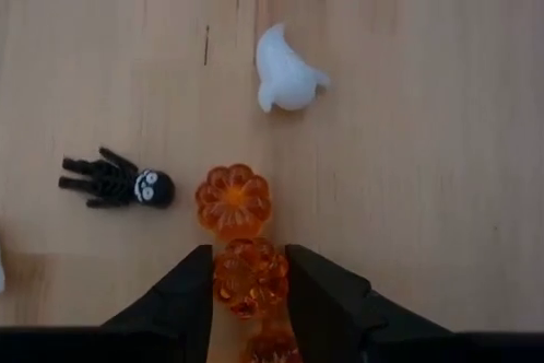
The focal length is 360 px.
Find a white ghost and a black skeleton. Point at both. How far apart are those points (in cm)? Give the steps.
White ghost: pixel (291, 80), depth ~ 10.9 cm
Black skeleton: pixel (118, 185), depth ~ 10.7 cm
Offset across the image ~ 6.2 cm
Depth offset = 10.9 - 10.7 = 0.2 cm
Distance = sqrt(offset across the image**2 + depth offset**2) = sqrt(6.2**2 + 0.2**2) = 6.2 cm
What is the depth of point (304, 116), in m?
0.115
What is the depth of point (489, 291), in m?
0.106
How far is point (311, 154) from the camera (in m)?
0.113
